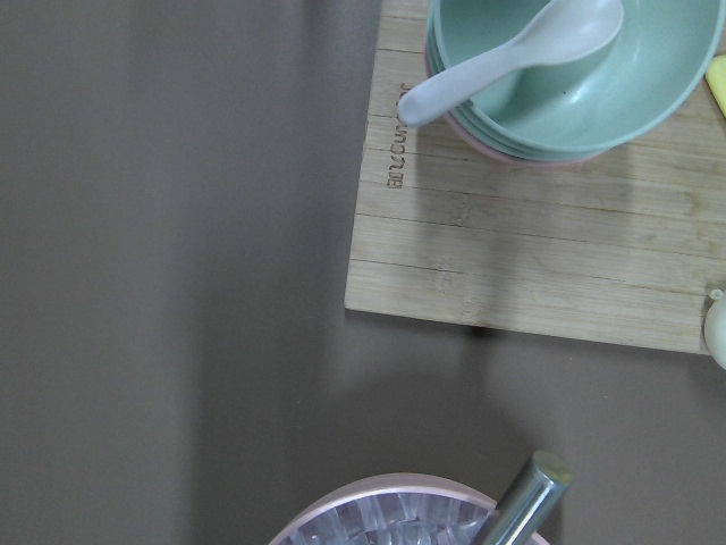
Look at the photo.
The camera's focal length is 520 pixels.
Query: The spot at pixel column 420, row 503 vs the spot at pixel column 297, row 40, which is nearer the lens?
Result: the spot at pixel column 420, row 503
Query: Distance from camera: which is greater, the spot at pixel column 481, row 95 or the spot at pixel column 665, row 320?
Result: the spot at pixel column 665, row 320
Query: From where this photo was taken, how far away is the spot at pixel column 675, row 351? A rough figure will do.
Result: approx. 348mm
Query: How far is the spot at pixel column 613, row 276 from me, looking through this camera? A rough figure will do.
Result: approx. 350mm
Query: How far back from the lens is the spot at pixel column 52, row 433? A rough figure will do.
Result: approx. 372mm
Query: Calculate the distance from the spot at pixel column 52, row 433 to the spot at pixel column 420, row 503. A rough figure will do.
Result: approx. 267mm
